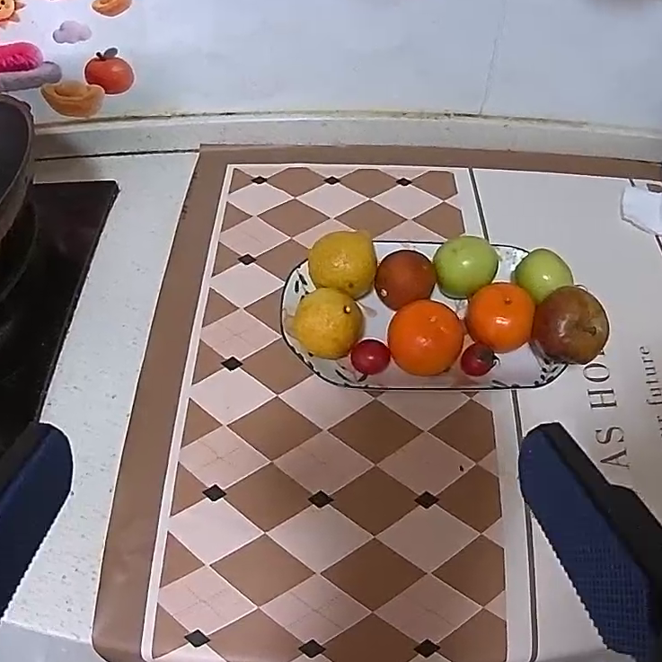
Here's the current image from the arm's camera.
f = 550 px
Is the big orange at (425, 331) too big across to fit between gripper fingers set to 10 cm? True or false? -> False
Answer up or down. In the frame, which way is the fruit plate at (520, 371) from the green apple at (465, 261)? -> down
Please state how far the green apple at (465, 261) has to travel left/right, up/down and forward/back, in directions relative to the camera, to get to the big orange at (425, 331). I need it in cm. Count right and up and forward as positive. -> -4.7, -5.7, -4.0
